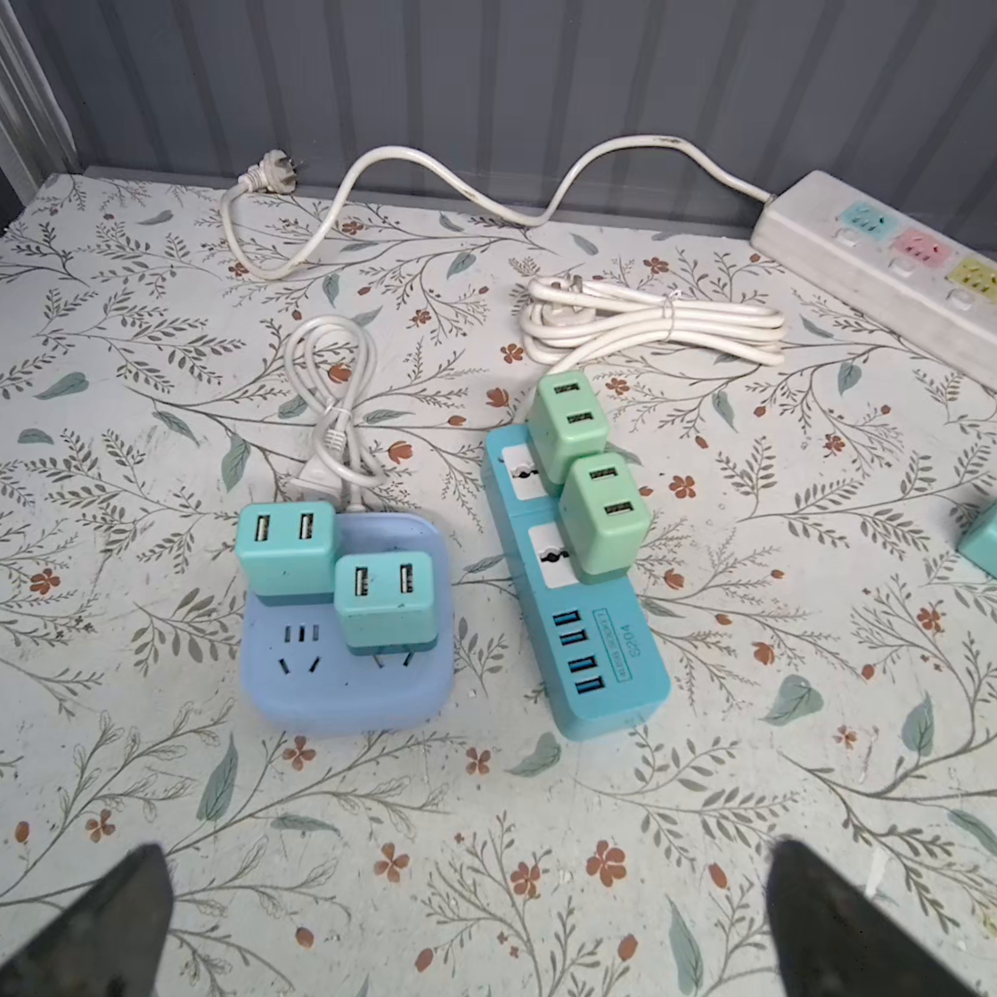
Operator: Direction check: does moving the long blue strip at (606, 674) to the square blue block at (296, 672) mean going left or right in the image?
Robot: left
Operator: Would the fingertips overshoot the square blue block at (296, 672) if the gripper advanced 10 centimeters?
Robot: nope
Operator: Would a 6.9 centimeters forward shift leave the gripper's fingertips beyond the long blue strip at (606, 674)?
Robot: nope
